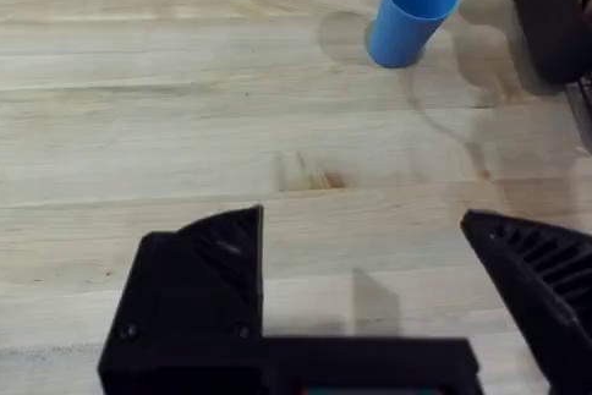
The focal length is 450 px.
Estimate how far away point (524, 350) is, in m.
0.44
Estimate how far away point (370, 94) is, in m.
0.53
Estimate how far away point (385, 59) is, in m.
0.53
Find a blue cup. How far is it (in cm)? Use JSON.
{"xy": [420, 1], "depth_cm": 50.3}
